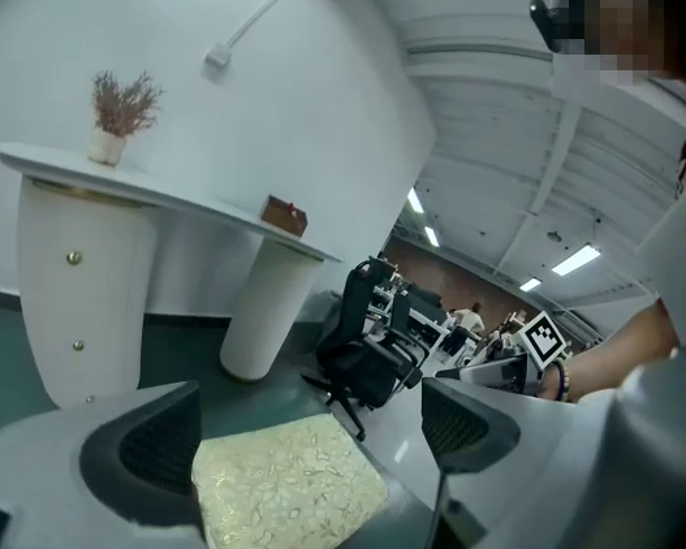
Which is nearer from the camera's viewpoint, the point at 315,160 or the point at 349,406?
the point at 315,160

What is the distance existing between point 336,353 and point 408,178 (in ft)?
6.09

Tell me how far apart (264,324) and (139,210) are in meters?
0.63

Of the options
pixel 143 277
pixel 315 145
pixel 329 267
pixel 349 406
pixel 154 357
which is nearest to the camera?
pixel 143 277

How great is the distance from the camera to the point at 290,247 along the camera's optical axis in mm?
725

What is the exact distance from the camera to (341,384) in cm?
109.3

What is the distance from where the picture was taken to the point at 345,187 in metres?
1.40

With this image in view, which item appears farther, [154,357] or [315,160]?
[315,160]

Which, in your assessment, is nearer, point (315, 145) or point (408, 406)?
point (315, 145)

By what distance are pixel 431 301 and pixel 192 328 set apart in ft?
12.07

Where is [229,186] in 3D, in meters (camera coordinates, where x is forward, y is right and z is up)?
(0.819, -0.539, 0.442)

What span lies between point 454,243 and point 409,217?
5.178ft

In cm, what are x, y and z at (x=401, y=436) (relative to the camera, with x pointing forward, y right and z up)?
(136.2, 54.5, -136.0)

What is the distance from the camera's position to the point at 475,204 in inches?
121.07

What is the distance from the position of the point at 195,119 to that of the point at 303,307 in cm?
149.5

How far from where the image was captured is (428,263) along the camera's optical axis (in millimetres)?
5628

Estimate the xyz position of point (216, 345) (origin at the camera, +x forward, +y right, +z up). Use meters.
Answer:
(0.938, -0.717, -0.409)

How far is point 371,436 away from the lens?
1232mm

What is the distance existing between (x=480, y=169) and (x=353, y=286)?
99.16 inches

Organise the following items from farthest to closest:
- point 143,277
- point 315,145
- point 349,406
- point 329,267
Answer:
point 329,267, point 349,406, point 315,145, point 143,277

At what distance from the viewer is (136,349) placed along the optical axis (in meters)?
0.40

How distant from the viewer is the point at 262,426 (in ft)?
2.17

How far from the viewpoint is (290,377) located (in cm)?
105.6
